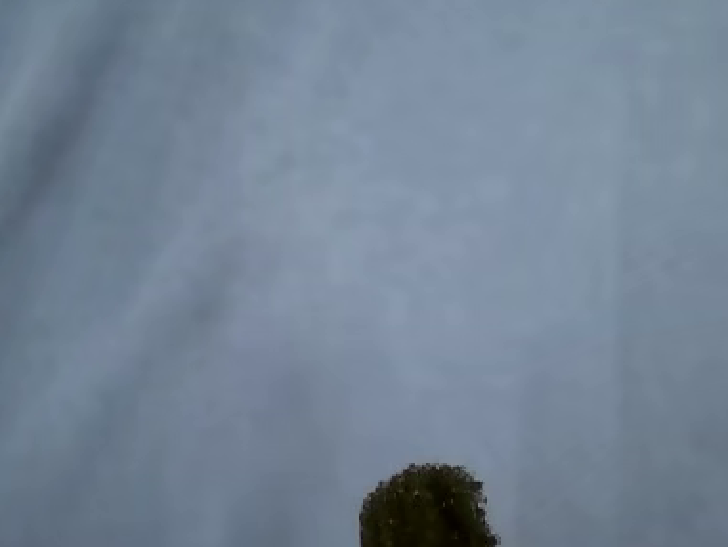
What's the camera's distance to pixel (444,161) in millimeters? Approx. 169 mm.
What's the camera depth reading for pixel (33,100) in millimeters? Approx. 167 mm.
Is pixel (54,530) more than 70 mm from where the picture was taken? Yes.
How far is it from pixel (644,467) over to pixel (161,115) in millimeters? Approx. 147 mm.
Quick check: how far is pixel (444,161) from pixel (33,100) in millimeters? Approx. 109 mm.
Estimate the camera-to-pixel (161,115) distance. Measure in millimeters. Approx. 169 mm.
